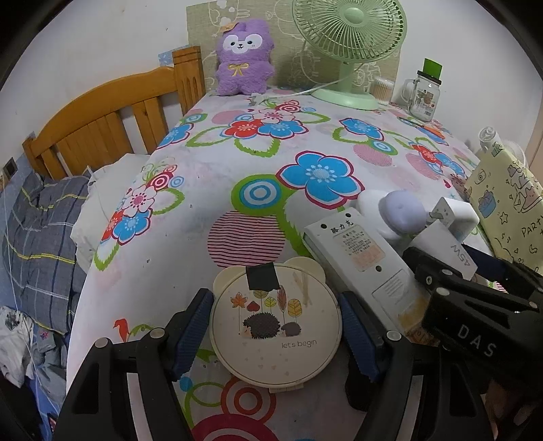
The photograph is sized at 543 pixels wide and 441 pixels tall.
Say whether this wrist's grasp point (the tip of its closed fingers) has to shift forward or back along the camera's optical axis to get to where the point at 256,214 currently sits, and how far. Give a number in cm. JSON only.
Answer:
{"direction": "forward", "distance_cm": 3.6}

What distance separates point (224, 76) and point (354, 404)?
0.558m

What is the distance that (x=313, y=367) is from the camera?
0.089 meters

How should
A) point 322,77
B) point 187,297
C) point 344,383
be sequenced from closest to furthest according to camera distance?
point 344,383
point 187,297
point 322,77

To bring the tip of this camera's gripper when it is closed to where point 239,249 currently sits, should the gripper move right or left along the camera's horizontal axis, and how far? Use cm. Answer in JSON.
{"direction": "left", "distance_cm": 2.4}

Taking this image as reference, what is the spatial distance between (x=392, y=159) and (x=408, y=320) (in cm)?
21.9

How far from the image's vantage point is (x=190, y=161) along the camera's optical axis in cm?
21.6

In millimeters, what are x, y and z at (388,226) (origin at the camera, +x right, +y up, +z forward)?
(84, 8, 138)

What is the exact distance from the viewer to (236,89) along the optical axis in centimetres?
38.7

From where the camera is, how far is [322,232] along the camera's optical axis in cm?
13.2

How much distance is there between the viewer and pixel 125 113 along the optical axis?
44.7cm

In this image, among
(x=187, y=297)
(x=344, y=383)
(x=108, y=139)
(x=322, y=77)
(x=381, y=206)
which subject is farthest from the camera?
(x=108, y=139)

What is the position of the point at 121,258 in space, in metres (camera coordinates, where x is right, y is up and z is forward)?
(-0.125, -0.018, 0.137)

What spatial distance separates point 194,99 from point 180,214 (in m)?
0.463

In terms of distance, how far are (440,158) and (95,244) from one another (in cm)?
61.4

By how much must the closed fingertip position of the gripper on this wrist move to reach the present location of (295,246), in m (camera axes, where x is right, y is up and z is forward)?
(0.016, 0.028, 0.017)

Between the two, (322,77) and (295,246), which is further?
(322,77)

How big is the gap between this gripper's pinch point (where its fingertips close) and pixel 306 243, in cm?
3.9

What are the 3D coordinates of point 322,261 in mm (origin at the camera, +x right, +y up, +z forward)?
(31, -15, 129)

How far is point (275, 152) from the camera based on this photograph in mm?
226

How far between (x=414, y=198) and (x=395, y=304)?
0.305 feet

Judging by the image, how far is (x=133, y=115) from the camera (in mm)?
457

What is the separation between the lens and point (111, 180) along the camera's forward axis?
1.004 feet

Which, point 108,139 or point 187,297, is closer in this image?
point 187,297

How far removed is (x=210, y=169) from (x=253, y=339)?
0.172m

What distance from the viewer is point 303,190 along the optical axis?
184 mm

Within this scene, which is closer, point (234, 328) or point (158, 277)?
point (234, 328)
